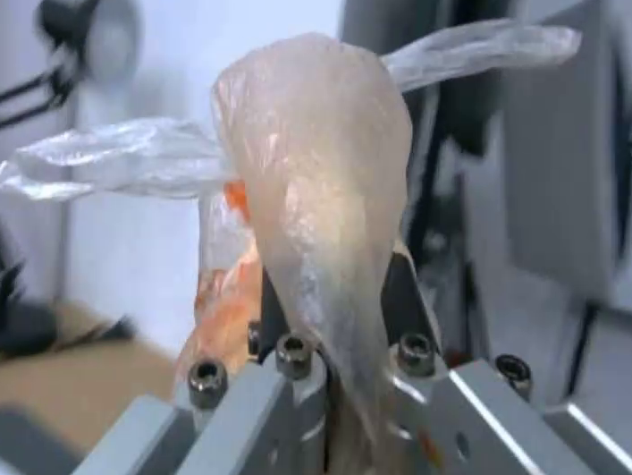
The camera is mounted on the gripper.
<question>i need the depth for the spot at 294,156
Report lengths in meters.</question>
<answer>It's 0.117 meters away.</answer>
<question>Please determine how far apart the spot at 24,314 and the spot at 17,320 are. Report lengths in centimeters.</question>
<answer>approx 2.4 centimeters</answer>
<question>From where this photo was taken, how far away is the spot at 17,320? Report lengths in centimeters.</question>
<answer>It's about 63.3 centimeters away.</answer>
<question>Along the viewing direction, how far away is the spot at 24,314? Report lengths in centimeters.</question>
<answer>About 65.7 centimeters.</answer>
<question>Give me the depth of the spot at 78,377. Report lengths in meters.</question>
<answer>Its depth is about 0.573 meters.</answer>
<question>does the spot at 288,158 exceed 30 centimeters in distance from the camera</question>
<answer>nope</answer>
